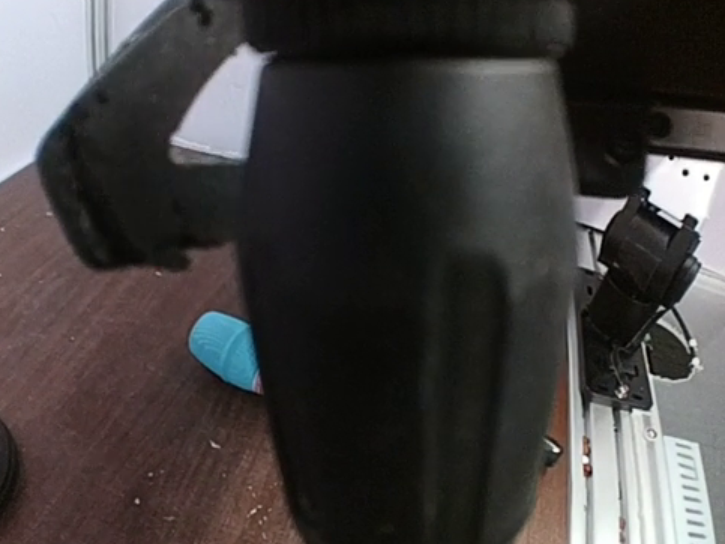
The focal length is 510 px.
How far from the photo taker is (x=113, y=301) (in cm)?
41.4

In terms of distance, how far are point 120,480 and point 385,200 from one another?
32.4 cm

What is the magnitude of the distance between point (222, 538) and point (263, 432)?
0.084 metres

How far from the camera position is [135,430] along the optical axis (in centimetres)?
31.7

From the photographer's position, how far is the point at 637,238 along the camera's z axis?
370 millimetres

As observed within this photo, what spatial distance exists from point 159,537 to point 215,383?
0.127 metres

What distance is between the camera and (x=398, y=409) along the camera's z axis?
1.86 inches

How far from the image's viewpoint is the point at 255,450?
0.322m

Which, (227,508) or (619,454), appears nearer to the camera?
(227,508)

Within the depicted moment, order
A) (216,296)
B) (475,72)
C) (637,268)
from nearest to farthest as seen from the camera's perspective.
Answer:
1. (475,72)
2. (637,268)
3. (216,296)

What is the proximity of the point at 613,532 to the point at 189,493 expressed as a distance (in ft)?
0.946

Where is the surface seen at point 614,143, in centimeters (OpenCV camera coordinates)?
(4.6, -2.4, 8.2)

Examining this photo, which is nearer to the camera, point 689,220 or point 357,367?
point 357,367

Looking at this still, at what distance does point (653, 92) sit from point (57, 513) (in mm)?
357

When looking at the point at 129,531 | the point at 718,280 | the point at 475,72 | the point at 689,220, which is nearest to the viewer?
the point at 475,72

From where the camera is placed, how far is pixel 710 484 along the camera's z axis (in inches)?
12.70

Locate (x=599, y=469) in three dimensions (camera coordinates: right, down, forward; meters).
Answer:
(0.179, 0.151, 0.336)

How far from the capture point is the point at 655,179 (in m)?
0.354

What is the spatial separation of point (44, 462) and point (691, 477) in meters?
0.490

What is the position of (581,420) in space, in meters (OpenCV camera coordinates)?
(0.179, 0.122, 0.375)

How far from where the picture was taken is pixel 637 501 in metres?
0.312

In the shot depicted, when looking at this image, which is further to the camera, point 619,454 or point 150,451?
point 619,454

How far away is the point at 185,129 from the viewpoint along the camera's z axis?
735 mm
